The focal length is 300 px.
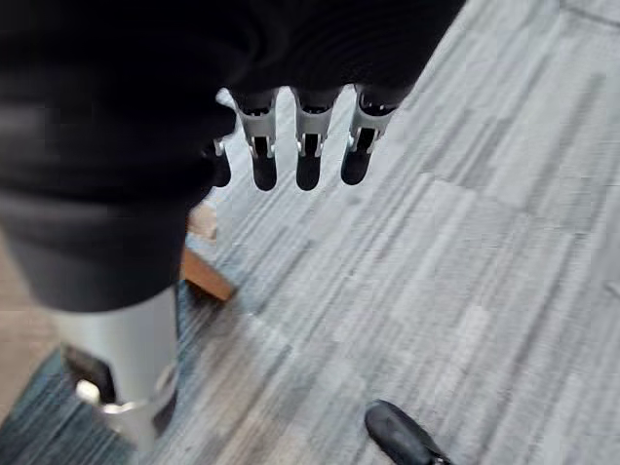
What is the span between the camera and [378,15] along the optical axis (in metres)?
0.070

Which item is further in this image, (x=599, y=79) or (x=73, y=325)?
(x=599, y=79)

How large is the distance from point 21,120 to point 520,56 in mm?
1150

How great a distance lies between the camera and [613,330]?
0.591m

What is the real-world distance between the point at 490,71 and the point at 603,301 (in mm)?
644

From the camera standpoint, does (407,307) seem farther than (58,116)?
Yes

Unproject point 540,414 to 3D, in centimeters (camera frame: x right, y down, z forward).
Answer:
(41.8, 33.1, 54.4)

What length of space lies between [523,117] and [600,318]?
1.690ft

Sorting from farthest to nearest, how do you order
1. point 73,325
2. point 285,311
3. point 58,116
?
point 285,311
point 73,325
point 58,116

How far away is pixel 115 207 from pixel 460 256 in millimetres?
717

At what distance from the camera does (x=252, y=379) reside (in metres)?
0.617

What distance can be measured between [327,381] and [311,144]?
1.842 feet

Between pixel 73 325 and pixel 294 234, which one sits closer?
pixel 73 325

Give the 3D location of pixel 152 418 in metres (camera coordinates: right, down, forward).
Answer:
(-0.080, 0.095, 0.148)

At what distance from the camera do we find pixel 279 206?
77.7 cm

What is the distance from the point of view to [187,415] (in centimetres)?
59.9

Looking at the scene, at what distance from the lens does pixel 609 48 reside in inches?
34.99

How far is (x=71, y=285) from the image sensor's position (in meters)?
0.090

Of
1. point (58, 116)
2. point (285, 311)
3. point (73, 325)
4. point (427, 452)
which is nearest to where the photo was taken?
point (58, 116)

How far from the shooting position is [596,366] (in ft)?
1.865

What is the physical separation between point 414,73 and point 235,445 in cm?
68.9

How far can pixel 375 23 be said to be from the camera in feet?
0.233

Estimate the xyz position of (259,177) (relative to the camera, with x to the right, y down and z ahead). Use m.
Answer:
(-0.030, -0.032, 0.181)
